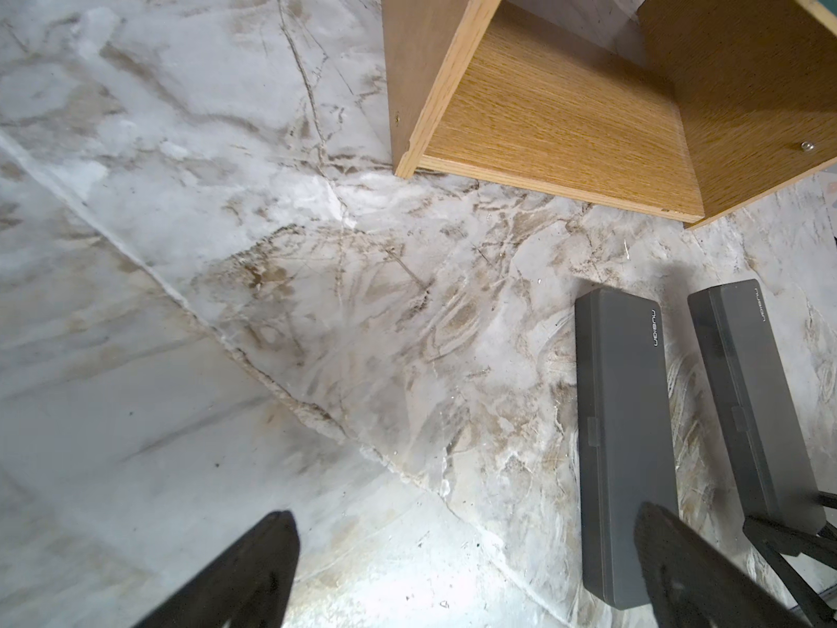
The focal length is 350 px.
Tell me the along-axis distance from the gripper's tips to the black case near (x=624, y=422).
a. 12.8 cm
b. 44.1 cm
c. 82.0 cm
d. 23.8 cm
a
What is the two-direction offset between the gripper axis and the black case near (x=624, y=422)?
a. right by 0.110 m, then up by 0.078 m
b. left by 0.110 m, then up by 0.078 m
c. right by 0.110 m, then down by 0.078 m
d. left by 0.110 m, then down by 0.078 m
c
